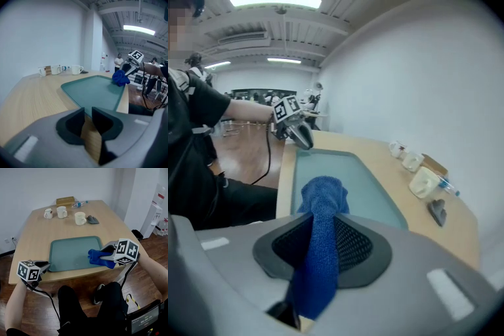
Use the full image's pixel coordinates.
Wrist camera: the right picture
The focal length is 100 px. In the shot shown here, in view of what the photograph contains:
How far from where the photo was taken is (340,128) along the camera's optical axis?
1.898 m

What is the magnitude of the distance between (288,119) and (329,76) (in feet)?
10.679

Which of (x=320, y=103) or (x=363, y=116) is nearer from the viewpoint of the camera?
(x=363, y=116)

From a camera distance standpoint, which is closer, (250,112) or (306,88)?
(250,112)

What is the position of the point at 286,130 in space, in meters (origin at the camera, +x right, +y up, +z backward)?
(-0.173, 0.134, -0.309)

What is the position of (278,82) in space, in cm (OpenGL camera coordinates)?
(-250.4, 385.9, -315.2)

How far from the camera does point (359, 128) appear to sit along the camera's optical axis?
143.6 centimetres

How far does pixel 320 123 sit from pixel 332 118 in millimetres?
835

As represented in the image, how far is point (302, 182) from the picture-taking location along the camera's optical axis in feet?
0.758

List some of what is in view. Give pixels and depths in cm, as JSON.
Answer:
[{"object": "cloth", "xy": [317, 223], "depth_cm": 9.8}]

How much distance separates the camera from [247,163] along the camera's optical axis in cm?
118.3

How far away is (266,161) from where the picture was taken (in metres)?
1.352

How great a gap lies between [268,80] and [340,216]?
5.701 m

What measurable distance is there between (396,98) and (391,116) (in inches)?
8.20

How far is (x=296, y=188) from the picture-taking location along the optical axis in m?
0.209

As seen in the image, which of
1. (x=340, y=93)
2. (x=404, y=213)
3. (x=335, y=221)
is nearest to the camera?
(x=335, y=221)

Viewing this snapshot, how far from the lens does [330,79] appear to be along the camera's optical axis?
2263 mm

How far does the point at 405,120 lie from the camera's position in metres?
0.810
